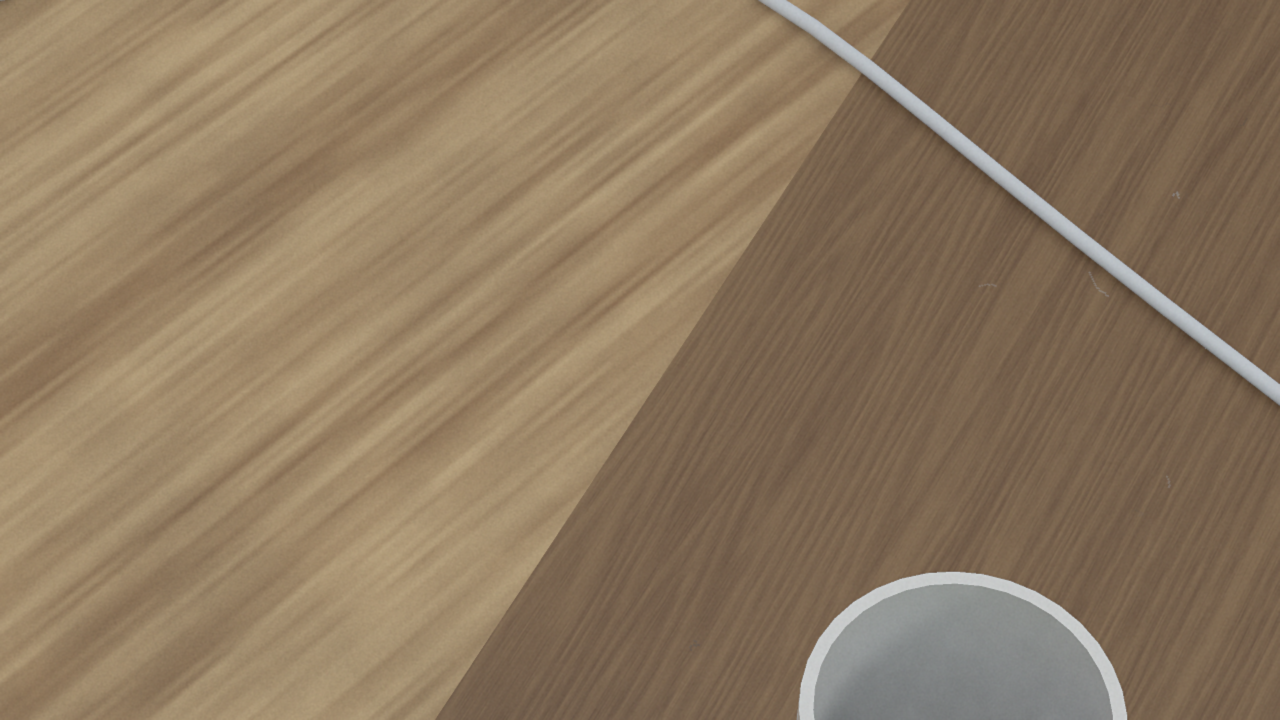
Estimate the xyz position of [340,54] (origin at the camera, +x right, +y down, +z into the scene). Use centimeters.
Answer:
(-8.8, -9.0, 86.7)

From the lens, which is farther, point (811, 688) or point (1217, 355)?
point (1217, 355)

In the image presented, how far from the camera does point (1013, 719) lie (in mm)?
683

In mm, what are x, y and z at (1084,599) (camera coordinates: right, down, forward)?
(115, 62, 764)

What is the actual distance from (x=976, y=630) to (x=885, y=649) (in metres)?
0.021

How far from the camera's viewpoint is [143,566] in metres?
0.765

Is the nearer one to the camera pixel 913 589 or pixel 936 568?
pixel 913 589

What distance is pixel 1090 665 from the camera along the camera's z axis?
2.092 feet

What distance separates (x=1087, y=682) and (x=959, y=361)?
0.585 feet

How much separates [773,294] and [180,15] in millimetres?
200

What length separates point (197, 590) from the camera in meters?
0.761

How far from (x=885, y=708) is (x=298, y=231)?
0.783 feet

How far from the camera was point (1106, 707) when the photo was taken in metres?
0.633

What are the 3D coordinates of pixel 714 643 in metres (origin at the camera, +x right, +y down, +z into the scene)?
(0.019, 0.072, 0.754)

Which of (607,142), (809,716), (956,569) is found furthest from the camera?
(607,142)

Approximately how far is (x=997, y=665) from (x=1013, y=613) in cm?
2.4

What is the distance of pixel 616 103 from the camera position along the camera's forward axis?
2.814 ft

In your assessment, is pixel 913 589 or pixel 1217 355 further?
pixel 1217 355

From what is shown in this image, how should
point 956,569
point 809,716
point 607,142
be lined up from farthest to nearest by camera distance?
1. point 607,142
2. point 956,569
3. point 809,716

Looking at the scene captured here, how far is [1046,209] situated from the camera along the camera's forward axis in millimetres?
832

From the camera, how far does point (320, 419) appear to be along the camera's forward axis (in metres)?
0.792

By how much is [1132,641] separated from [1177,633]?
1.2cm

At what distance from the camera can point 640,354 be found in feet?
2.645
